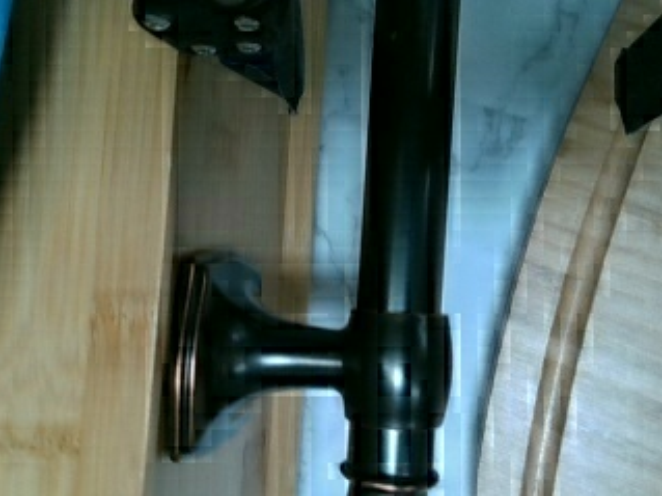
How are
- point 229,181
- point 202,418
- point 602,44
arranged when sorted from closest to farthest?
point 202,418
point 229,181
point 602,44

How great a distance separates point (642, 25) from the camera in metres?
0.212

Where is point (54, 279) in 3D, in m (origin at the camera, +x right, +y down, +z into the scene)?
(-0.055, 0.006, 0.128)

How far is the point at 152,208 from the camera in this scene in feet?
0.409

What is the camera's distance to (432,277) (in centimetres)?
15.6

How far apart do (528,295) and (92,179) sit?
148mm

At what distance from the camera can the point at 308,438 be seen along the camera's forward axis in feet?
0.799

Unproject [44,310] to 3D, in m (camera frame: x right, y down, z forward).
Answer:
(-0.057, 0.012, 0.129)

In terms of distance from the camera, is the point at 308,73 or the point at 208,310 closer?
the point at 208,310

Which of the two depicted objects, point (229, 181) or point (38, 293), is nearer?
point (38, 293)

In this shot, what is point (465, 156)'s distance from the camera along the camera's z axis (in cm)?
23.8

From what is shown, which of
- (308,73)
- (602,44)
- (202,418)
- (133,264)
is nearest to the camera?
(133,264)

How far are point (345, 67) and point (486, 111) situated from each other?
2.23 inches

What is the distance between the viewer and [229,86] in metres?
0.165

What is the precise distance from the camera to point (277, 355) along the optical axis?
6.18 inches

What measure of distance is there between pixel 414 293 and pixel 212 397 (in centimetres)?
5.3

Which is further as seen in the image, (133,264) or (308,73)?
(308,73)

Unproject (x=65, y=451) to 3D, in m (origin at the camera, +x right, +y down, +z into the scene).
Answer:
(-0.053, 0.040, 0.128)

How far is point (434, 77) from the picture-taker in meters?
0.154

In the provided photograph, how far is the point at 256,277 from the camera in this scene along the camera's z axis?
18.3 centimetres

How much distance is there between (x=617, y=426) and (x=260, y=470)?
11.7 cm

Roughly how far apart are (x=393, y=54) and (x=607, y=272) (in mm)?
109

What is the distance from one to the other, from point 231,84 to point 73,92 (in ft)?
0.155
